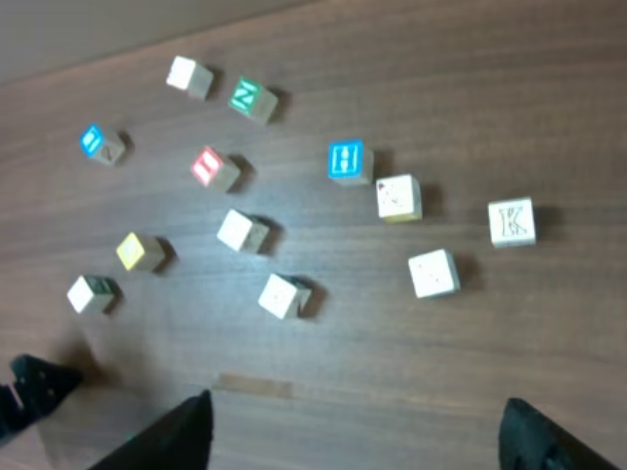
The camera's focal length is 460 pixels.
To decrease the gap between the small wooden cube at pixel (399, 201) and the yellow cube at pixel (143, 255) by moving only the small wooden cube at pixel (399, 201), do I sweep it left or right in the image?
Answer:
left
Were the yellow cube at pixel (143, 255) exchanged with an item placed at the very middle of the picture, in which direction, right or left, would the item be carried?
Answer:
left
